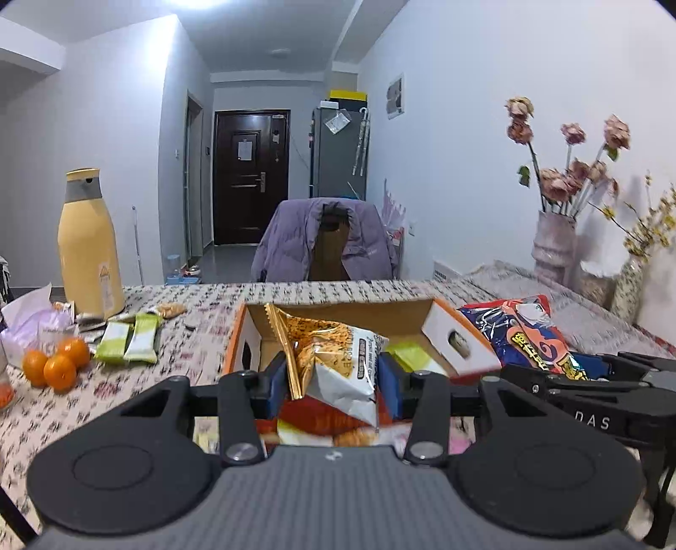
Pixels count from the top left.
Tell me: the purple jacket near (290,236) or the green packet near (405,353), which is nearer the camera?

The green packet, I think.

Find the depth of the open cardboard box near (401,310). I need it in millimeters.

Close to 523 mm.

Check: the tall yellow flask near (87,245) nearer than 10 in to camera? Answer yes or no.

No.

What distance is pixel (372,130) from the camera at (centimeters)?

Looks like 280.9 cm.

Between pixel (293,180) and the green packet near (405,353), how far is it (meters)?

My estimate is 4.550 m.

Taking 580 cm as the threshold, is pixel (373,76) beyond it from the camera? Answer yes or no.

No.

